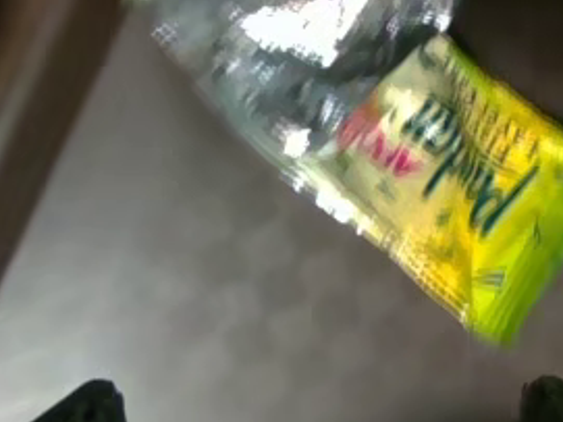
The camera sees the surface at (242,36) at a depth of sixteen centimetres.
The actual distance between the surface at (304,235) and the surface at (466,140) is close to five centimetres.
The direct distance between the surface at (244,229) and the surface at (362,80) works out to five centimetres.
The camera sees the surface at (231,235) at a depth of seventeen centimetres.
